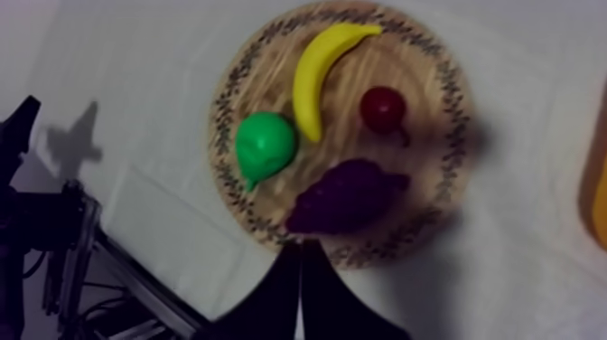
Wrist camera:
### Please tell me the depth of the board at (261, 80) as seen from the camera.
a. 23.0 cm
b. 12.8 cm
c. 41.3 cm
c

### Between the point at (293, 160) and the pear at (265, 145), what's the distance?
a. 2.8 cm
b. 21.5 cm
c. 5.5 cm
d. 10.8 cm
c

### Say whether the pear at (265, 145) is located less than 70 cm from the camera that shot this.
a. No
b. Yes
b

